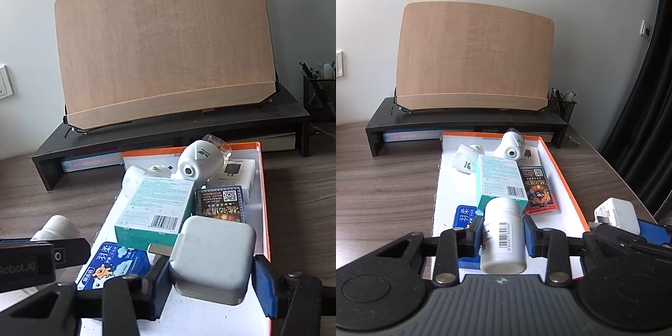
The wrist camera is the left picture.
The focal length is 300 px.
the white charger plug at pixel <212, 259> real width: 4 centimetres
